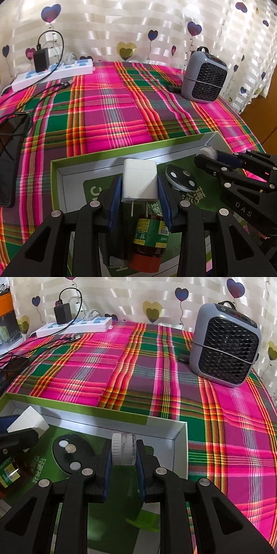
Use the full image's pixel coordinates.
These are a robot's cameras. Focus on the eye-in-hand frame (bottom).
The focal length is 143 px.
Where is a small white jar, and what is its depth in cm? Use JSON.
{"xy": [123, 448], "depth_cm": 10.1}
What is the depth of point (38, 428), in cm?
11.9
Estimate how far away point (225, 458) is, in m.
0.13
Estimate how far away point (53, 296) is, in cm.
35.5
